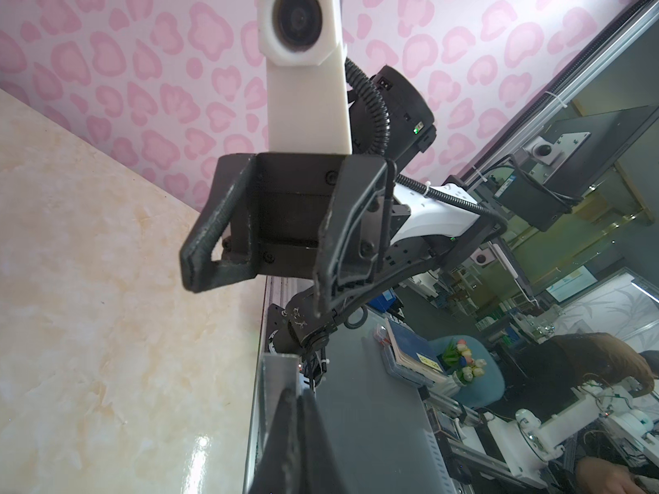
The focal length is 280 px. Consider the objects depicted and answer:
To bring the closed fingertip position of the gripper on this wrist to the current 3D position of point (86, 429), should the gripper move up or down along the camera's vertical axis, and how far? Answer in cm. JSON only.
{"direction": "down", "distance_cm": 13.4}

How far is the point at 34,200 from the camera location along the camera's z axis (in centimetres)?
37.4

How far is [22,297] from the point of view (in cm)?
29.3

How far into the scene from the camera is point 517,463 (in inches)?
32.27

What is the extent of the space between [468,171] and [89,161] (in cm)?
84.3

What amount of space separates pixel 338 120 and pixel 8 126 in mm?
641

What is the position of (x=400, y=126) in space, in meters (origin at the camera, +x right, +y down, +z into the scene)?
(0.050, -0.083, 0.212)

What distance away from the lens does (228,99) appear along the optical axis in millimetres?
582

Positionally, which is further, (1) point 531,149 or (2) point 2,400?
(1) point 531,149

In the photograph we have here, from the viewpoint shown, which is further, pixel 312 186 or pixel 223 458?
pixel 223 458

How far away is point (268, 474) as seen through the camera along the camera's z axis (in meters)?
0.060

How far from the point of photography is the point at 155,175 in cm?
64.1

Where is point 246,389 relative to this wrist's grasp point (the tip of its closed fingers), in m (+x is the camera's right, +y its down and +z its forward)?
(-0.125, 0.165, 0.341)

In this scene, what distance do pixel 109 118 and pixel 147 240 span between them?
1.015ft

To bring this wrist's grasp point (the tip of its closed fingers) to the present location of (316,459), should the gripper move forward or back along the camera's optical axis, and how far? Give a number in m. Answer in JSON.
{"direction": "back", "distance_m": 0.029}

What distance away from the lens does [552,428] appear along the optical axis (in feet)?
2.728

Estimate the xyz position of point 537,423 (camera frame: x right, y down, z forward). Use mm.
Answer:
(568, 459, 848)

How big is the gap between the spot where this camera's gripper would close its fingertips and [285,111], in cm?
13.4

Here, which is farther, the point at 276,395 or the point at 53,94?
the point at 53,94

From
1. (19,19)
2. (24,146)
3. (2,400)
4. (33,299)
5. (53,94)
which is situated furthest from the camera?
(53,94)

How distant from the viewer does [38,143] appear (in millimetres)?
440

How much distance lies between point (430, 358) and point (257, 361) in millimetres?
555

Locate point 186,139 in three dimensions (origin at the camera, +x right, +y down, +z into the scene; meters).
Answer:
(-0.338, -0.235, 0.611)

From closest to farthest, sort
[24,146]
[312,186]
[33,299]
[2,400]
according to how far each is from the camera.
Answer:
[312,186], [2,400], [33,299], [24,146]

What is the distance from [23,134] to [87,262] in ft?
0.932

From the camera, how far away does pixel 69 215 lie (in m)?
0.401

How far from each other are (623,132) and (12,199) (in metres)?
1.010
